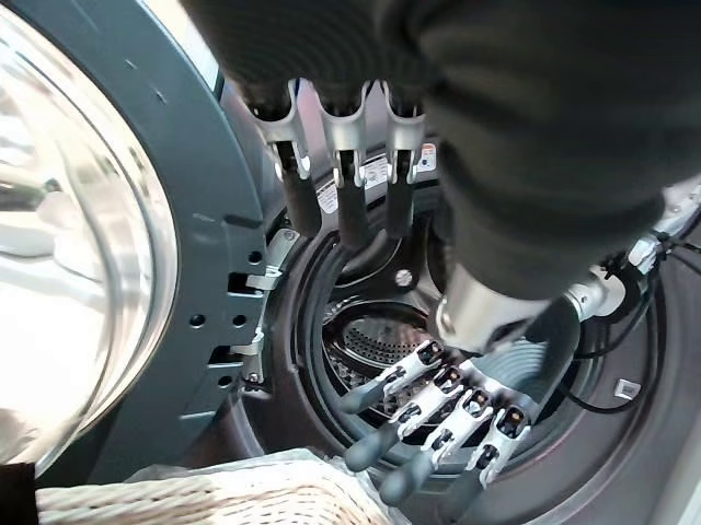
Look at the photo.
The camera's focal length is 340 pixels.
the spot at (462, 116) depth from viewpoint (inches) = 2.3
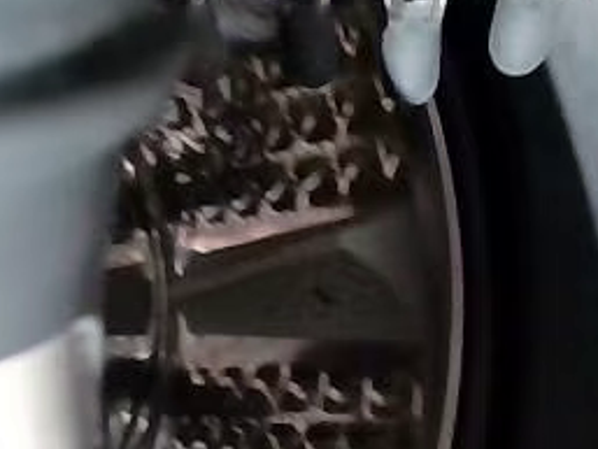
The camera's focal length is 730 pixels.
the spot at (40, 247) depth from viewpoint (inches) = 2.6
